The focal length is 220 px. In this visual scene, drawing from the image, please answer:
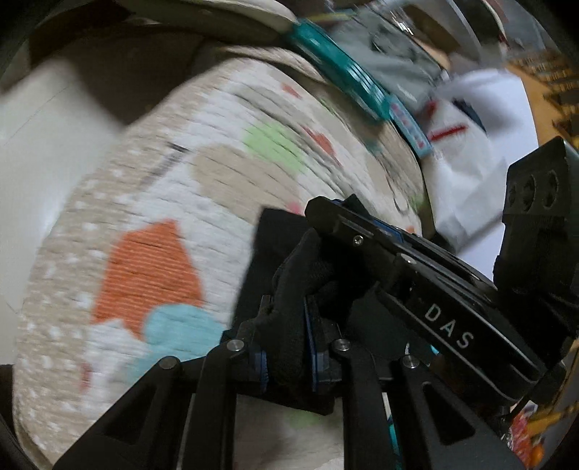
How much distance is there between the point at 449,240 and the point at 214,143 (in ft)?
2.315

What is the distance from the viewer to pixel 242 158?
23.0cm

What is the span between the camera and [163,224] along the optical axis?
161mm

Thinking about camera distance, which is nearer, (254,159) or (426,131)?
(254,159)

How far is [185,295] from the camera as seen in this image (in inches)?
6.17

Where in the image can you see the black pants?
[286,260]

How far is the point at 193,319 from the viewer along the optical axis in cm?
15.5

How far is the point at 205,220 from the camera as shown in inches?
7.27

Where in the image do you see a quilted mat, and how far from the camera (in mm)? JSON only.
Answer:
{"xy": [151, 224], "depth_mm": 156}

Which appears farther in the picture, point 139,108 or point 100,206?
point 139,108

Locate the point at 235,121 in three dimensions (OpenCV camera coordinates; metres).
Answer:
(-0.066, -0.151, 0.241)

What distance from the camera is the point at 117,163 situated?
160mm

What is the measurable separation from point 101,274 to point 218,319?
10.2 cm

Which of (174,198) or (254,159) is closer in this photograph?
(174,198)

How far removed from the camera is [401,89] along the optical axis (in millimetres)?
514

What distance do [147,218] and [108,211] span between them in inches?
1.55

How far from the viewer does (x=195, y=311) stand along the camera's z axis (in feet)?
0.519

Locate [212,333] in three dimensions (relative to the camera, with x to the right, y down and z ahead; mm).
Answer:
(-62, 73, 161)

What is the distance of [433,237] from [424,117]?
16.33 inches
